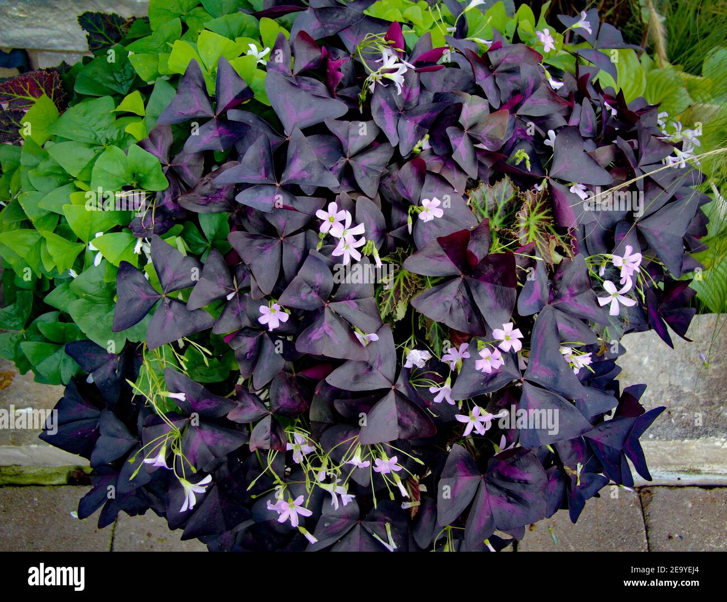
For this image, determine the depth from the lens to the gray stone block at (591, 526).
About 81.3 centimetres.
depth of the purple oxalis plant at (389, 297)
About 55.4 centimetres.
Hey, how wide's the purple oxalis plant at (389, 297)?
About 43.6 centimetres.
